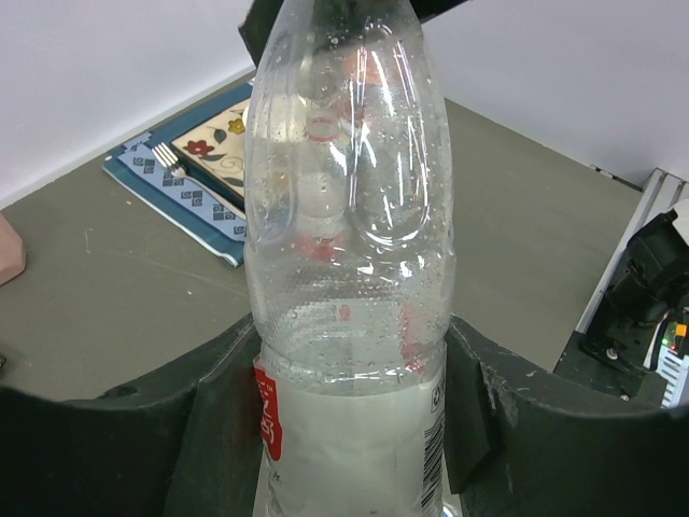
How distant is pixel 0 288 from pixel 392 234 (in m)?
0.602

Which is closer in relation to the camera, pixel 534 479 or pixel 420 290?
pixel 534 479

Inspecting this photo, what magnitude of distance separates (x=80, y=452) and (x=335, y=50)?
84 mm

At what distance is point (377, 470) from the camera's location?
0.316 feet

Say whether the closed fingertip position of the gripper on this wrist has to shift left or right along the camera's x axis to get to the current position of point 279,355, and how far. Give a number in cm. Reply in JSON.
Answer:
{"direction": "left", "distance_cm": 1.8}

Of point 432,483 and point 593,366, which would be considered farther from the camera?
point 593,366

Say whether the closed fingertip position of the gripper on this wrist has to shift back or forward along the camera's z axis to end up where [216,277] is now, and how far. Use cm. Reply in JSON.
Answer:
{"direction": "forward", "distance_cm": 38.7}

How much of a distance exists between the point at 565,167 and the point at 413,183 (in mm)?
718

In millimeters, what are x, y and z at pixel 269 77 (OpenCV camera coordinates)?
(-19, -42, 97)

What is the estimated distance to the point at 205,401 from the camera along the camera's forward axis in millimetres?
79

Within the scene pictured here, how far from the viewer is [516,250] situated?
594 mm

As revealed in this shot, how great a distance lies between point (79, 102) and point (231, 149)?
0.232 meters

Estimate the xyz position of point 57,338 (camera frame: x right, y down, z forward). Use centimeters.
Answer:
(-33.4, 9.1, 47.6)

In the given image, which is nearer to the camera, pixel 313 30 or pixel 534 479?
pixel 534 479

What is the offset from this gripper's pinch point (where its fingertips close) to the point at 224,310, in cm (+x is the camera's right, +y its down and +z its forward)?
(-15.4, 4.3, 36.1)

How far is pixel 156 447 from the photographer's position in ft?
0.198

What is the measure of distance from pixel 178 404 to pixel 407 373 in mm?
50

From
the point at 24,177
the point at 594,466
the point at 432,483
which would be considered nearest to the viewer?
the point at 594,466

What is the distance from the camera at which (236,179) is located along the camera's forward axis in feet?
2.019

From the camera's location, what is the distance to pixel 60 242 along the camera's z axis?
552mm

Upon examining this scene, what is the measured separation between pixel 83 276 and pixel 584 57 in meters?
0.800

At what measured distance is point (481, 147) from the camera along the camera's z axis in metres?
0.722

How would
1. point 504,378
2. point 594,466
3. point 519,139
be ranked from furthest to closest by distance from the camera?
point 519,139 > point 504,378 > point 594,466

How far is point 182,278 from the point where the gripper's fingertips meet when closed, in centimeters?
43.9

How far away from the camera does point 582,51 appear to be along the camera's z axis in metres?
0.660

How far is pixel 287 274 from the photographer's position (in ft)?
0.314

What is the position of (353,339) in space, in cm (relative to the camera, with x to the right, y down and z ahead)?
(0.1, 1.8, 9.4)
